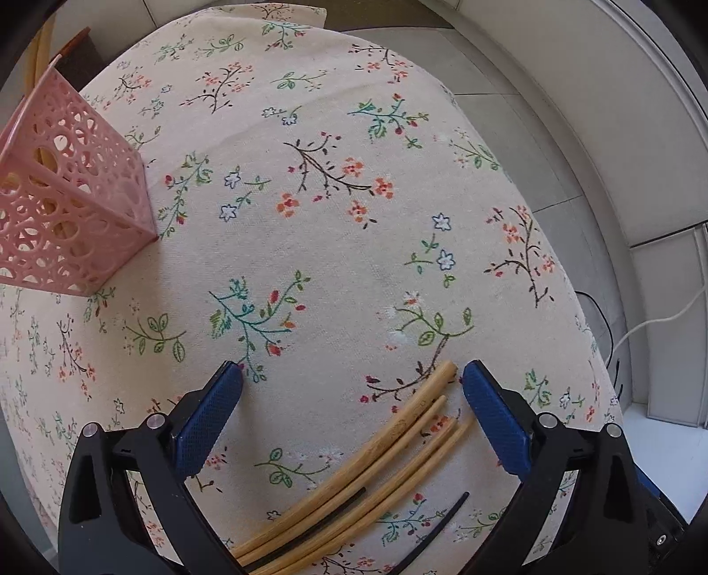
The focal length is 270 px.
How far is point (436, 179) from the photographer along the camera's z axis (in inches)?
4.90

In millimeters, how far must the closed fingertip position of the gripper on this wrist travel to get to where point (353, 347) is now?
20

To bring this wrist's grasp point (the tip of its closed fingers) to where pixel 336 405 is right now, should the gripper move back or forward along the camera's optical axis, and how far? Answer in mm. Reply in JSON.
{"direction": "back", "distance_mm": 21}

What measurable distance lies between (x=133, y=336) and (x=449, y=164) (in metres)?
0.189

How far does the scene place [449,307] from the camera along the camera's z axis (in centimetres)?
11.7

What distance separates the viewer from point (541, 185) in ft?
1.403

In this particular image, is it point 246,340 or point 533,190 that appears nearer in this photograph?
point 246,340

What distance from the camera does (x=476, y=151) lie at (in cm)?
12.9

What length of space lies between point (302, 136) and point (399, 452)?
16.1 cm

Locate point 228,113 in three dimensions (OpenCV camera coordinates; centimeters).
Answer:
(-7.5, -10.5, 12.5)

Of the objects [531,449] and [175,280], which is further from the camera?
[175,280]

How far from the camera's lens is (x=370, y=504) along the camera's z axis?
100 mm

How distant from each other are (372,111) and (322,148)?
1.52 inches

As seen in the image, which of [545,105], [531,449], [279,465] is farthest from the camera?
[545,105]

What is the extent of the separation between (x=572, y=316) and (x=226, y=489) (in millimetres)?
212

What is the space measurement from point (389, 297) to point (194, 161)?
0.417ft

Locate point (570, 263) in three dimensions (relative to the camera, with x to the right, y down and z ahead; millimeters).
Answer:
(425, -50, 411)

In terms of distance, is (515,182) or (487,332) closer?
(487,332)

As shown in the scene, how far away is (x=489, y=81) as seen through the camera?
0.461 meters

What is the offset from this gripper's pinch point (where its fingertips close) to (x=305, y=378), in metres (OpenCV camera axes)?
(-0.020, 0.003, -0.020)

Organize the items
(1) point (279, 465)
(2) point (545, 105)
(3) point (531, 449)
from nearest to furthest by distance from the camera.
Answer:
(3) point (531, 449), (1) point (279, 465), (2) point (545, 105)

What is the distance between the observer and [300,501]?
100 millimetres

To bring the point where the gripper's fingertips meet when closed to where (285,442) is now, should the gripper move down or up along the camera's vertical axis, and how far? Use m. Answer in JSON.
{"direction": "down", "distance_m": 0.034}

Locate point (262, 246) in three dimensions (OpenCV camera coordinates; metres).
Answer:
(-0.041, -0.019, 0.116)

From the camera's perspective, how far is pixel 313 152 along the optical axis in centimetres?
12.3

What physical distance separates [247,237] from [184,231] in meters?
0.036

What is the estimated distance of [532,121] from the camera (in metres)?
0.452
